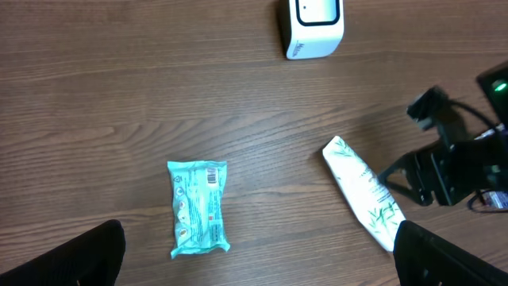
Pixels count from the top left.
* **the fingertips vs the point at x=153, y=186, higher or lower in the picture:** lower
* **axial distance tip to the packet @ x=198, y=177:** 9.3 in
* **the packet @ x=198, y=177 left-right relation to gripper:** left
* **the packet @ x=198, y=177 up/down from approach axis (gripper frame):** down 5.2 in
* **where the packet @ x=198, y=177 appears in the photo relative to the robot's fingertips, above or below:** above
